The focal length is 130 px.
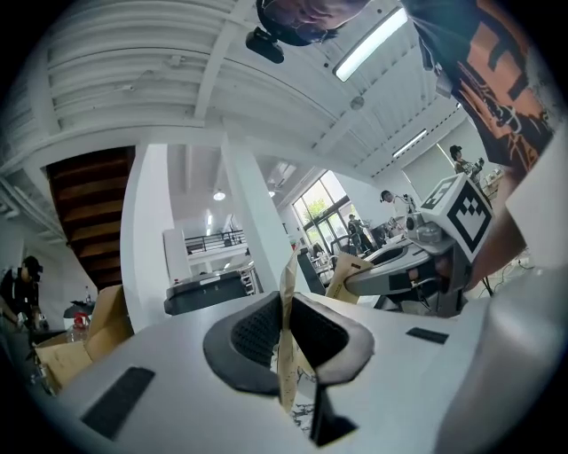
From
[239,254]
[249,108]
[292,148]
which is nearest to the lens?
[249,108]

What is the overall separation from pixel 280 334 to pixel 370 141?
349.8cm

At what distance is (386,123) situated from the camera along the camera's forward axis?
76.72 inches

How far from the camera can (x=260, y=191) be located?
3.101ft

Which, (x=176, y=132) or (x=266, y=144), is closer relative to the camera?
(x=176, y=132)

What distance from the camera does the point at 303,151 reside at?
1893 millimetres

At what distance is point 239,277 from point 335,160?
2.759 metres

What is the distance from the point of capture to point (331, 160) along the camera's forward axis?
8.069 ft

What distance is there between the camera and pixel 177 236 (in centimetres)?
148.9

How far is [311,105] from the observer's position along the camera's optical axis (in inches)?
54.42

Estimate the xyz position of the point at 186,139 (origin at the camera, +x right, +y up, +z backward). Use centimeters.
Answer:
(-93.2, 80.9, -97.2)

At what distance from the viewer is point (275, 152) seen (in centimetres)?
164.2

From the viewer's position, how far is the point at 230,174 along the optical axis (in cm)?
107.3

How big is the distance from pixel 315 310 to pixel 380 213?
4.509m

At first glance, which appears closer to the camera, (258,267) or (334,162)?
(258,267)

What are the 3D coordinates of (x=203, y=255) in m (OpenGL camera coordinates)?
(-3.059, -1.162, -4.511)

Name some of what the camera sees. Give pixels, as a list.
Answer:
- paper-wrapped toothbrush [287,288]

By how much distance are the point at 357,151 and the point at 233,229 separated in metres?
5.065
